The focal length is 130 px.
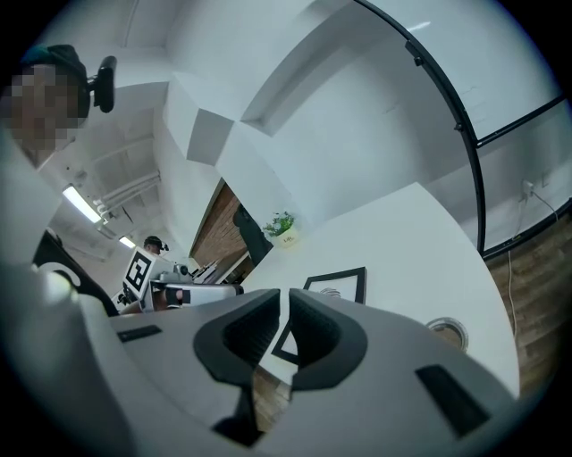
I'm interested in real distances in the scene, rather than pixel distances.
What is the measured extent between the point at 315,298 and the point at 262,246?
1.066 metres

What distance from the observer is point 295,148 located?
0.720 meters

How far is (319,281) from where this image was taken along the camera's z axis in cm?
31.4

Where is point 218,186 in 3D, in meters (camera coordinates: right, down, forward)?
(-0.633, -0.362, 1.172)

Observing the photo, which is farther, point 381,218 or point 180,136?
point 180,136

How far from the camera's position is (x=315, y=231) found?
63.8 centimetres

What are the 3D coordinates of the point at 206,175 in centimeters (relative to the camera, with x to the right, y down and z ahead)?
(-75.4, -47.4, 112.9)

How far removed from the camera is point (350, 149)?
0.581m

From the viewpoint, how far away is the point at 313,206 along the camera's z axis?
2.592 feet

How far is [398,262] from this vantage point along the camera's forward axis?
8.40 inches

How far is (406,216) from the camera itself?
29.6cm

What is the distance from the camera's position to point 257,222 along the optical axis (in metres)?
0.980

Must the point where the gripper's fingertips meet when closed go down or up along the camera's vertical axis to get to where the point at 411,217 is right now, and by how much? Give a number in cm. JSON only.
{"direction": "up", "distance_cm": 7.4}

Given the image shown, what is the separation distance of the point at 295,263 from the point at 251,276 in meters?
0.288

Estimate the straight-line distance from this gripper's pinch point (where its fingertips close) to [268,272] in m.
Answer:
0.495

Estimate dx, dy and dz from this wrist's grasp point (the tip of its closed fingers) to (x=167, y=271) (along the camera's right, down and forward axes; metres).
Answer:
(-0.188, 0.024, 0.068)

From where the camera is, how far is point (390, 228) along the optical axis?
0.307m

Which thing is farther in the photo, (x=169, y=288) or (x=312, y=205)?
(x=312, y=205)

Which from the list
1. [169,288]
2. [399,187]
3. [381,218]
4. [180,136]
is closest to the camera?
[169,288]

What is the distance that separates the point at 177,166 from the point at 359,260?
2.048 m

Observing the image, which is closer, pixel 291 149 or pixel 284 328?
pixel 284 328

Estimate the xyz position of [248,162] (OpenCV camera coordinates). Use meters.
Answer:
(-0.212, -0.365, 0.722)

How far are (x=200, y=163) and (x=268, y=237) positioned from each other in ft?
3.440

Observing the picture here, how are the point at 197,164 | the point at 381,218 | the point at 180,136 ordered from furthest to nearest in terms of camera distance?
the point at 197,164 → the point at 180,136 → the point at 381,218

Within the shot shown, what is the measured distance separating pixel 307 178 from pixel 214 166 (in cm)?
69.2

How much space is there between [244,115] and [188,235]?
9.528ft

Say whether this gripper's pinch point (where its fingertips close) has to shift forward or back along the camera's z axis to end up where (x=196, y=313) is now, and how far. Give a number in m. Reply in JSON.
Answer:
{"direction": "back", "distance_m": 0.051}
